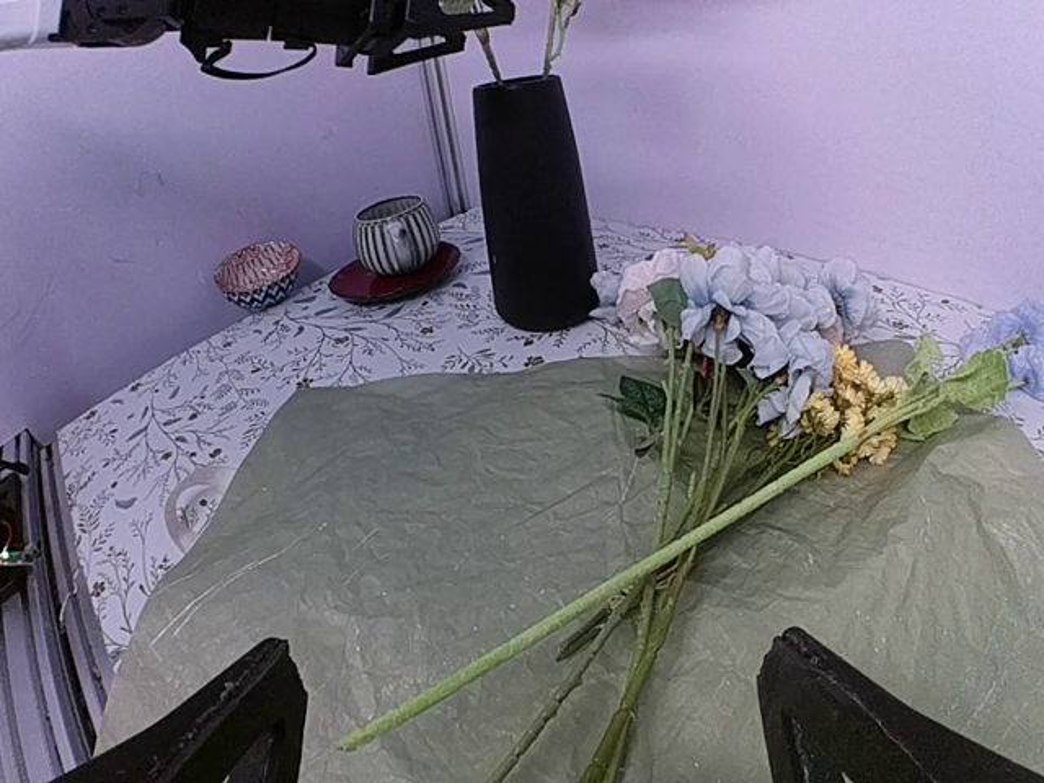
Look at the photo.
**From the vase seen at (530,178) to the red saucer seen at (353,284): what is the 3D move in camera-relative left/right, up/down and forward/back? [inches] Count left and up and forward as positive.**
(+8.0, -1.7, +7.9)

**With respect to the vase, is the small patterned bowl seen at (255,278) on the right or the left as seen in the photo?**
left

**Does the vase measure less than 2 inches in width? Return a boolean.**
false

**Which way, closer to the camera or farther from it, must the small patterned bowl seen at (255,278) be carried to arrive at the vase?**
closer

